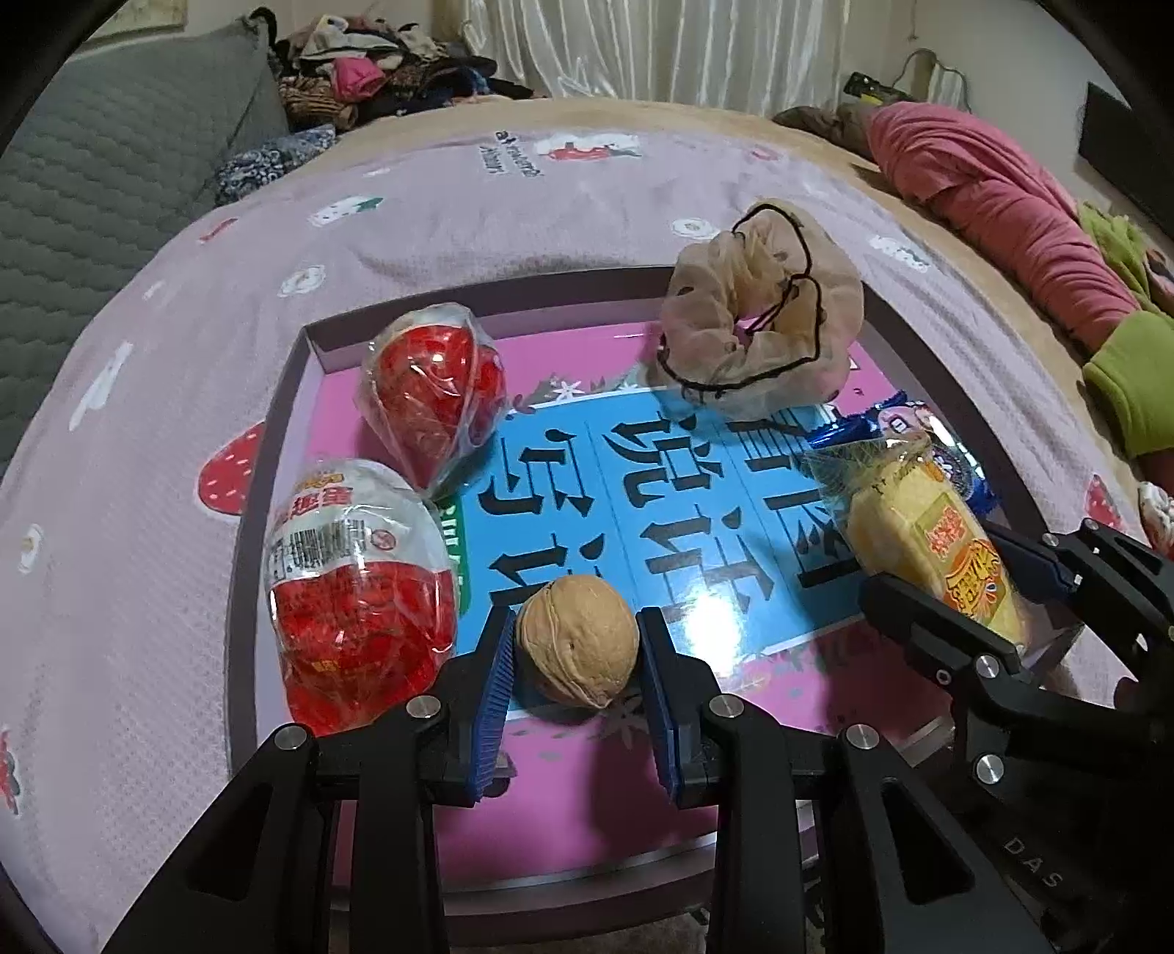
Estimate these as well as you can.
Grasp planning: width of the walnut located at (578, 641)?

2.7 cm.

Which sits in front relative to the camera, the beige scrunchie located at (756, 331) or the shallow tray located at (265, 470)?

The shallow tray.

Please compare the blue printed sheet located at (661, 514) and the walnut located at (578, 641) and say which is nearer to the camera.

The walnut.

